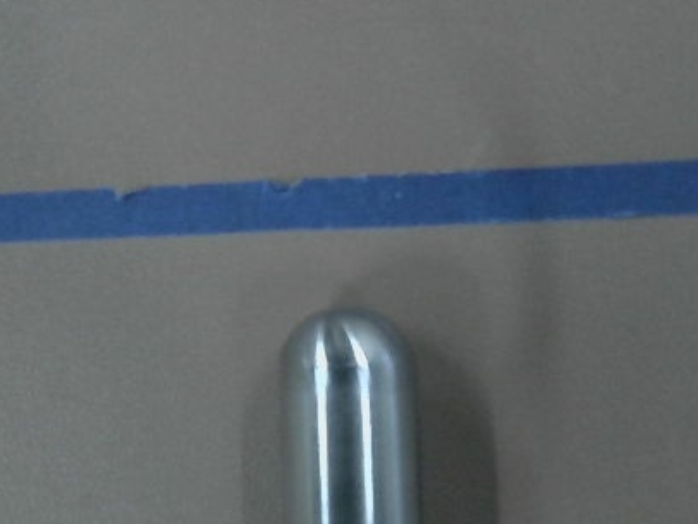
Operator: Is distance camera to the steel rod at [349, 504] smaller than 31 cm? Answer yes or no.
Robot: Yes
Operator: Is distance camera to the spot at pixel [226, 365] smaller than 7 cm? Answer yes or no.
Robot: No
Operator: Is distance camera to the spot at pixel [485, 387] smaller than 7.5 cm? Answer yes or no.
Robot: No
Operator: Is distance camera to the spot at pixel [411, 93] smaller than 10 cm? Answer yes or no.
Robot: No
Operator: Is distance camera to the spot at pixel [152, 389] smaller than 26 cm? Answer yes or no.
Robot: Yes
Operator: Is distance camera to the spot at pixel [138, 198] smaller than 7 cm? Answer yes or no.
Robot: No
